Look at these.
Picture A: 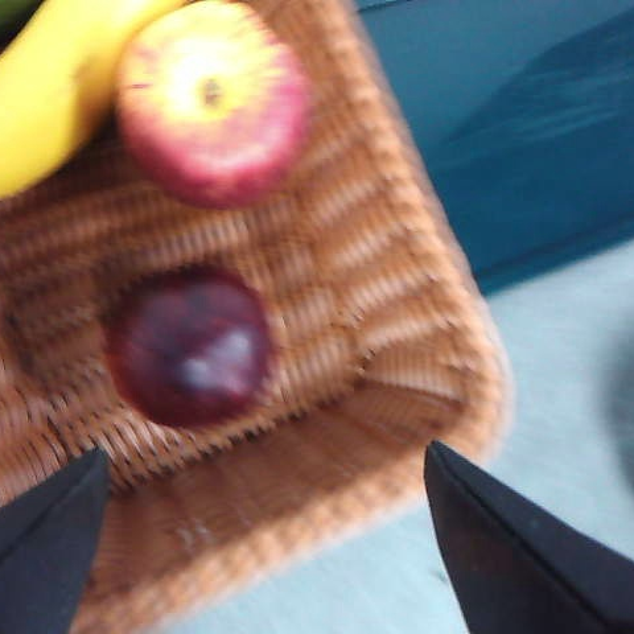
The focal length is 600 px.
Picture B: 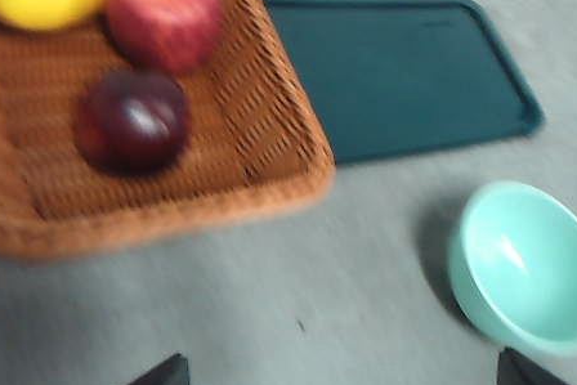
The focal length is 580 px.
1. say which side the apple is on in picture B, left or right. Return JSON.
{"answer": "left"}
